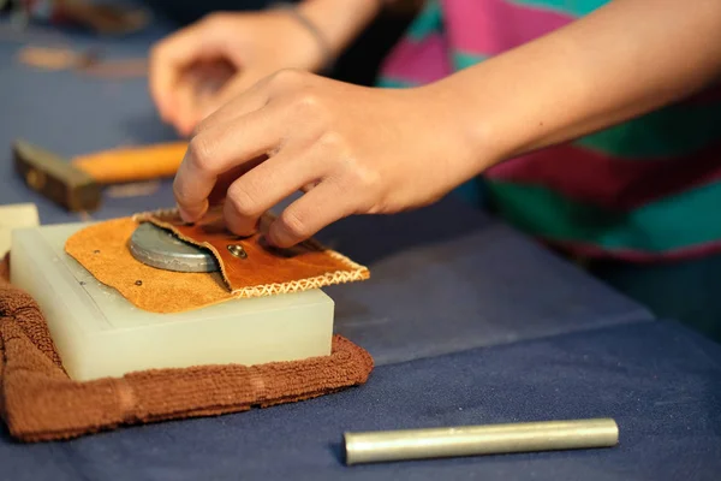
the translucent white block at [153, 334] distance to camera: 472mm
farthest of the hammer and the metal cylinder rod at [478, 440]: the hammer
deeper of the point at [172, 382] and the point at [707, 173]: the point at [707, 173]
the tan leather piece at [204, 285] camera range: 503mm
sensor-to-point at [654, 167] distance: 734mm
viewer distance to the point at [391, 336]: 553mm
